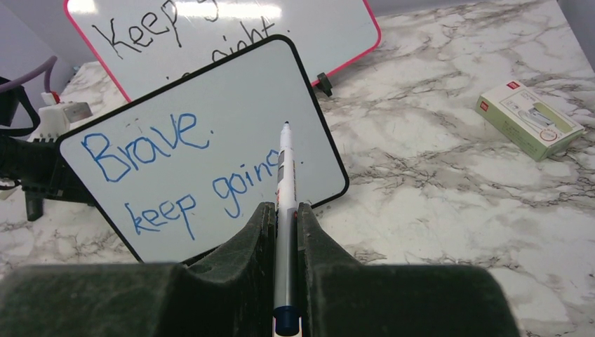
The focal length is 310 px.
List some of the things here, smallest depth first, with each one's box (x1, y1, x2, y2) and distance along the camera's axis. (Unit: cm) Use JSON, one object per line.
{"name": "whiteboard with black frame", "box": [58, 36, 349, 262], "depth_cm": 36.5}
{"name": "green and white box", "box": [476, 81, 584, 161], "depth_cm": 36.8}
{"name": "whiteboard with pink frame", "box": [64, 0, 381, 101], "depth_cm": 47.1}

